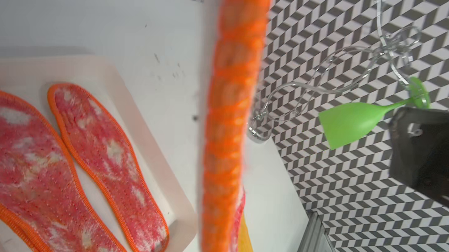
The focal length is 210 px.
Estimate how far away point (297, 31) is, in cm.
60.5
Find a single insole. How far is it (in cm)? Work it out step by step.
Location: (109, 168)
Edges: (60, 83), (165, 249)
Size in the image = sqrt((165 - 60)^2 + (249 - 83)^2) = 196 px
Real size ≈ 25.4 cm
Distance = focal length * real size / size in the image = 210 * 25.4 / 196 = 27.2 cm
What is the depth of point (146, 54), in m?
0.41
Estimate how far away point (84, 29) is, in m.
0.34
